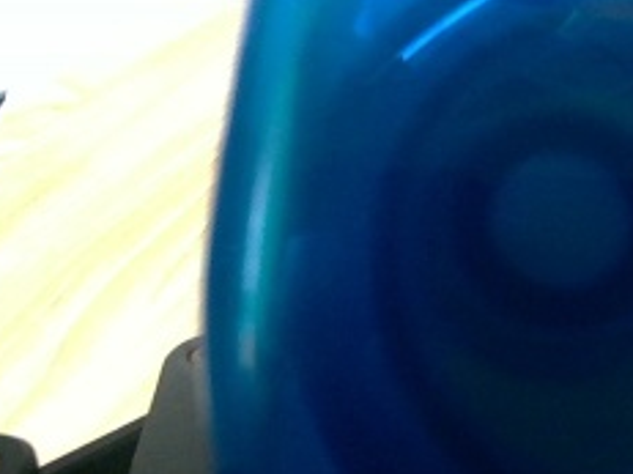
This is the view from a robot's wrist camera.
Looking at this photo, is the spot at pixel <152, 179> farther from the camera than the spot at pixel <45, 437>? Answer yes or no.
yes

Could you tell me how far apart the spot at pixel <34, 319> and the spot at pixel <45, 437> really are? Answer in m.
0.052 m

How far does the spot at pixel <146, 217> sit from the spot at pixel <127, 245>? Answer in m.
0.015 m

